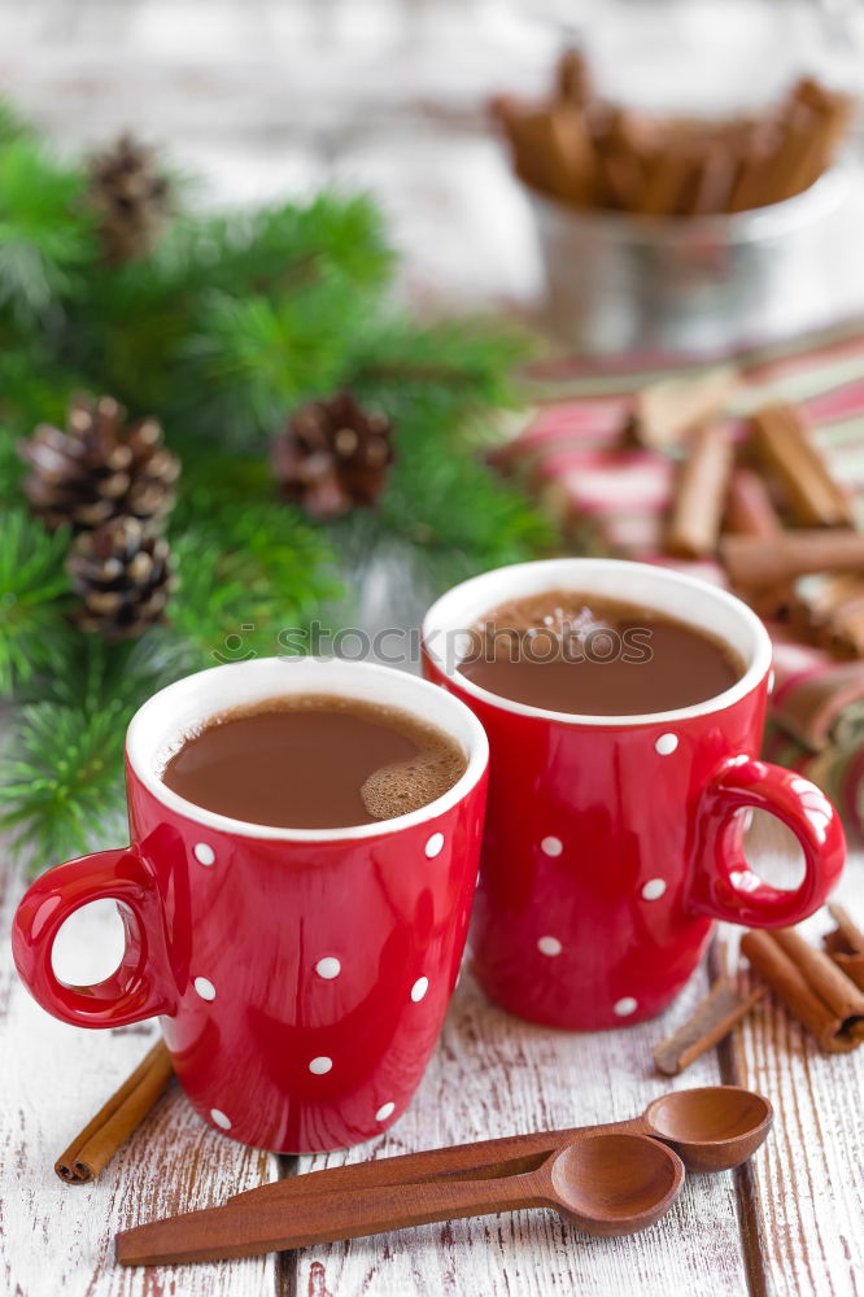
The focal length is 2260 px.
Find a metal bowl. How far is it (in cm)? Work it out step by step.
Position in the image: (689, 274)
Edges: (546, 287), (834, 258)
Span in the image = √((834 − 546)² + (287 − 258)²) = 289 px
Actual span ≈ 11.1 cm
Distance = focal length × actual span / span in the image = 2260 × 11.1 / 289 = 86.8 cm
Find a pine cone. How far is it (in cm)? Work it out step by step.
Position in the image: (99, 468)
Edges: (31, 467), (179, 470)
Span in the image = √((179 − 31)² + (470 − 467)²) = 148 px
Actual span ≈ 4.2 cm
Distance = focal length × actual span / span in the image = 2260 × 4.2 / 148 = 64.1 cm
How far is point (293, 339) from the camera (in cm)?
71.0
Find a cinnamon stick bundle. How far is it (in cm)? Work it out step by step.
Position in the image: (670, 151)
Edges: (511, 145), (833, 153)
Span in the image = √((833 − 511)² + (153 − 145)²) = 322 px
Actual span ≈ 12.3 cm
Distance = focal length × actual span / span in the image = 2260 × 12.3 / 322 = 86.3 cm
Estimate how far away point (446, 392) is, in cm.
74.9
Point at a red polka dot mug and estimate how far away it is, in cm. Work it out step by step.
Position in the image: (278, 926)
Edges: (251, 1140), (305, 658)
Span in the image = √((305 − 251)² + (1140 − 658)²) = 485 px
Actual span ≈ 11.0 cm
Distance = focal length × actual span / span in the image = 2260 × 11.0 / 485 = 51.3 cm
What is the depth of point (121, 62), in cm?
112.7
